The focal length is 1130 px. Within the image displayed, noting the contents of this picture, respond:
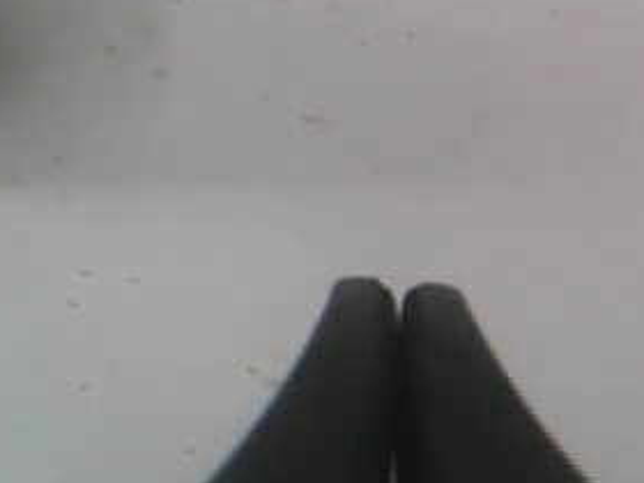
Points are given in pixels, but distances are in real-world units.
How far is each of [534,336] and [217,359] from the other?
0.092m

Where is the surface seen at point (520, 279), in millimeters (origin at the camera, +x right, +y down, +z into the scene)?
(59, 11, 338)

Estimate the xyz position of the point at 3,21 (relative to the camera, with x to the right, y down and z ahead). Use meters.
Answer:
(-0.100, -0.069, 0.361)

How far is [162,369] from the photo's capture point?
334 mm

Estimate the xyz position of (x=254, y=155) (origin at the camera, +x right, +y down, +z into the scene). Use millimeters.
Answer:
(-21, -26, 349)

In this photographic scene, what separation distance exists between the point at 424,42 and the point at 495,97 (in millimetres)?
29

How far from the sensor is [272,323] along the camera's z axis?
336 millimetres

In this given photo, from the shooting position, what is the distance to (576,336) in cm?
33.3

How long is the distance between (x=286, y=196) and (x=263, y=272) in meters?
0.024

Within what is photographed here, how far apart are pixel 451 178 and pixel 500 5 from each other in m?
0.062

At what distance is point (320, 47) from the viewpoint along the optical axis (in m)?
0.358

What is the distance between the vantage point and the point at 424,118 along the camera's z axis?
351 mm

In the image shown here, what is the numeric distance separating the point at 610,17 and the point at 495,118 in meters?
0.053

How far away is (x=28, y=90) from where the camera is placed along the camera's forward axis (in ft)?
1.167

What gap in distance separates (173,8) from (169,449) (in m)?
0.136

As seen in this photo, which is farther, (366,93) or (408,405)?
(366,93)

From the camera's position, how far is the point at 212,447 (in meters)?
0.328

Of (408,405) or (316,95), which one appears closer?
(408,405)

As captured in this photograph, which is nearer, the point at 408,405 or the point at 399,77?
the point at 408,405

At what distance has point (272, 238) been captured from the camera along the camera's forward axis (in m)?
0.343

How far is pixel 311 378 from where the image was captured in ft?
0.319
